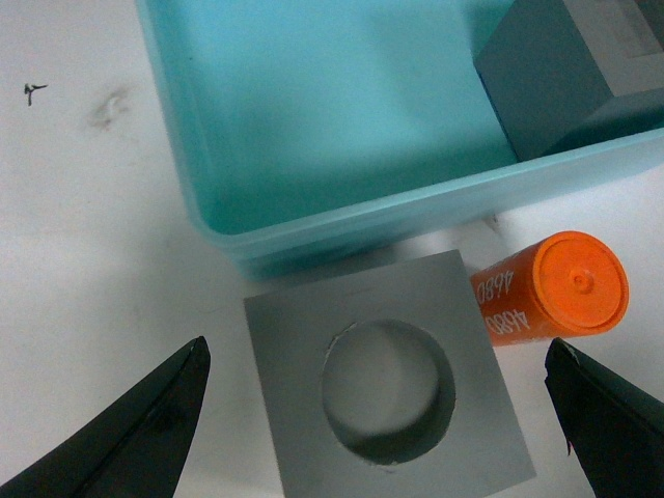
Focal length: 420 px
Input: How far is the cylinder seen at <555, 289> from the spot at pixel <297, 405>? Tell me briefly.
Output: distance from the cylinder seen at <555, 289> to the spot at pixel <297, 405> is roughly 114 mm
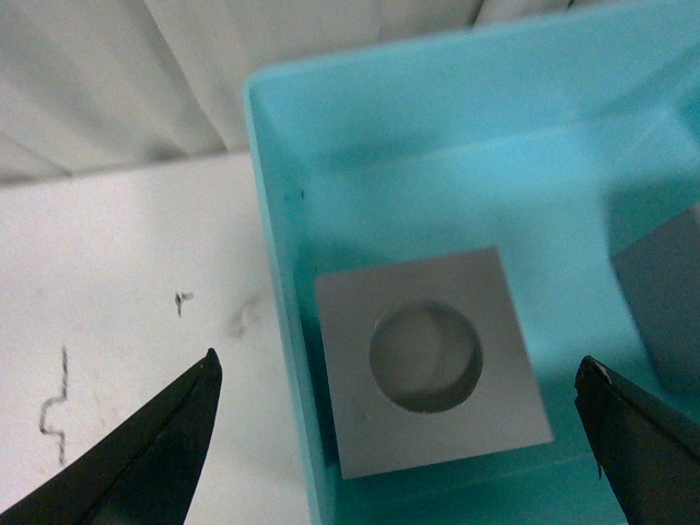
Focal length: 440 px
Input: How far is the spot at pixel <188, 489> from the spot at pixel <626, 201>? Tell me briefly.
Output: distance from the spot at pixel <188, 489> to the spot at pixel <626, 201> is roughly 329 mm
